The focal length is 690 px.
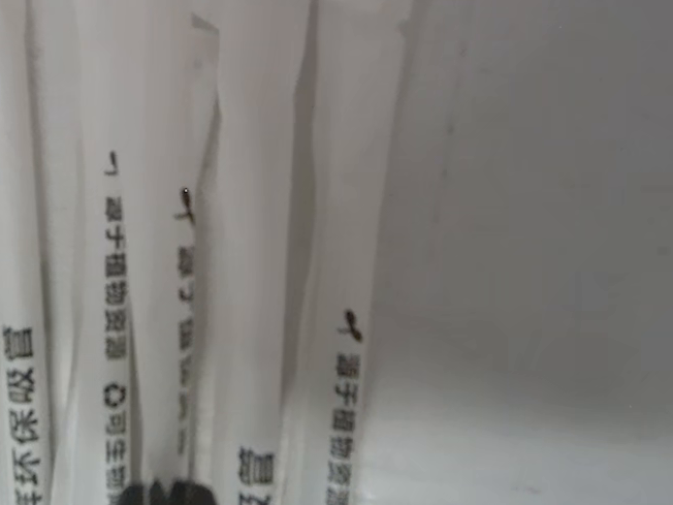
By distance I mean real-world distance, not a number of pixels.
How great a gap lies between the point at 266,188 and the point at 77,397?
52 millimetres

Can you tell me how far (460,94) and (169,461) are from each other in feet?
0.257

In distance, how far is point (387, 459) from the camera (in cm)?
13.8

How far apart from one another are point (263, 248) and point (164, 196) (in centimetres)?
1.9

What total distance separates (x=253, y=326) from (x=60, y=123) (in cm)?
4.9

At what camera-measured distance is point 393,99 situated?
12.1cm

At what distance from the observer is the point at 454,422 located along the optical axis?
13.6cm

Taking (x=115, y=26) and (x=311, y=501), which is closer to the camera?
(x=115, y=26)

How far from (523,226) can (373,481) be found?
5.0cm

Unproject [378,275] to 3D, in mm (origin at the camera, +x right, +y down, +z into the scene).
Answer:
(6, 3, 129)

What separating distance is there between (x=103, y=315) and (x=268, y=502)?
0.143ft

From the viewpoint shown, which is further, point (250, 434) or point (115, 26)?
point (250, 434)

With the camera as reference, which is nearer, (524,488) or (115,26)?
(115,26)

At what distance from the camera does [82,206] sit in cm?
11.9

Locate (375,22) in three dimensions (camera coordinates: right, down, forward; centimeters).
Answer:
(0.6, -3.6, 11.8)

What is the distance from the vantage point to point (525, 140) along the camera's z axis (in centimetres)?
12.5

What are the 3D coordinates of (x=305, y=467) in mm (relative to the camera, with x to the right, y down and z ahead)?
(-7, 35, 135)

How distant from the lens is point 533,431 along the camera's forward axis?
137 millimetres

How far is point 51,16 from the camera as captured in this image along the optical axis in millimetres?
113

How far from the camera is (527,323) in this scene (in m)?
0.132

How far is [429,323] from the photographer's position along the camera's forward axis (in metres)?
0.132
